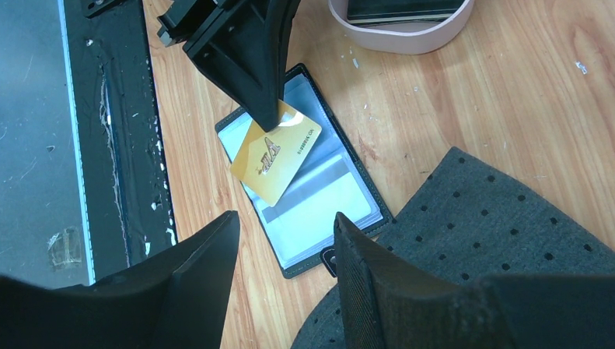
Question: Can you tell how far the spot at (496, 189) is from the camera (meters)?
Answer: 0.218 meters

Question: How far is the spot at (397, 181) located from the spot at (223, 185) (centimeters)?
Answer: 15.9 centimeters

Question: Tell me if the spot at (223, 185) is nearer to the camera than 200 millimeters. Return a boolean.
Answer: false

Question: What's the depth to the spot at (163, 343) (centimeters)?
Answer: 6.6 centimeters

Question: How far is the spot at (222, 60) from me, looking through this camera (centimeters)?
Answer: 23.9 centimeters

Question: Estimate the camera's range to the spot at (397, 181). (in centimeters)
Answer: 26.1 centimeters

